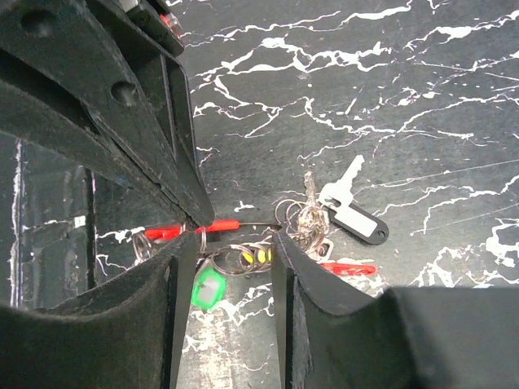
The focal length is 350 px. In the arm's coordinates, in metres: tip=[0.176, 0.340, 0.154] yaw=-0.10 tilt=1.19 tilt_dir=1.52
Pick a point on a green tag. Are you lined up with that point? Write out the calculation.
Green tag: at (209, 282)
Where the gripper would land if lowered straight down: (261, 272)
Offset right in the image ≈ -0.040 m
Offset up in the image ≈ -0.007 m
Image right, in the arm's axes = (cos(yaw), sin(yaw)) = (cos(-0.10), sin(-0.10)) = (0.995, -0.100)
Image up, in the arm's axes = (-sin(yaw), cos(yaw)) = (0.100, 0.995)
Move = offset right × image right + offset up × image up = -0.040 × (0.995, -0.100) + (-0.007) × (0.100, 0.995) = (-0.041, -0.003) m
Goal = tip + move = (0.176, 0.340) + (-0.041, -0.003) = (0.135, 0.337) m
Distance to move = √((-0.041)² + (-0.003)²) = 0.041 m
Lined up (within 0.02 m)? 0.041 ≥ 0.02, so no
